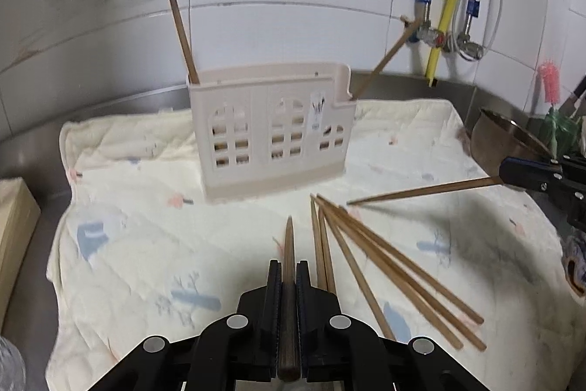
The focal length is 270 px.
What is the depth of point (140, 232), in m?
0.26
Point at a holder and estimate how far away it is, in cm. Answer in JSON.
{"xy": [271, 135], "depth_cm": 27.9}
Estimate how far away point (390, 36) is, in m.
0.39
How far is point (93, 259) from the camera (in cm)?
22.5
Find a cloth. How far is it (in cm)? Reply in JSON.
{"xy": [120, 197], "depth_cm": 29.5}
